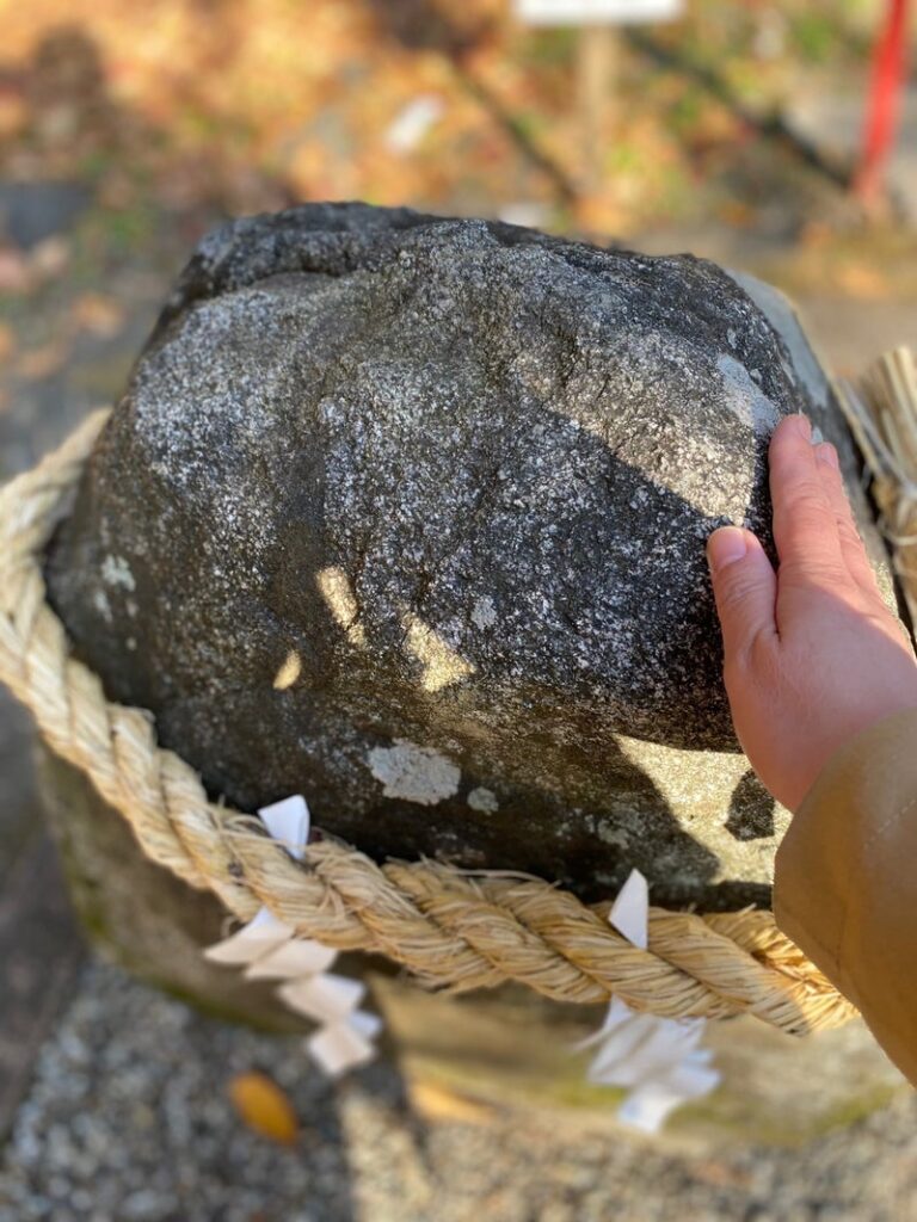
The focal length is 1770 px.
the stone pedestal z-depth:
1180 millimeters.
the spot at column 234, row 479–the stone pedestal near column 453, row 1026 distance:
444 millimeters.
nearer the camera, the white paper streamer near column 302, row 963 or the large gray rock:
The large gray rock.
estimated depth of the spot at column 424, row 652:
892 millimeters.
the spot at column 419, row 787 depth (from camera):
960 millimeters.
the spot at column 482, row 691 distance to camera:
890 millimeters.
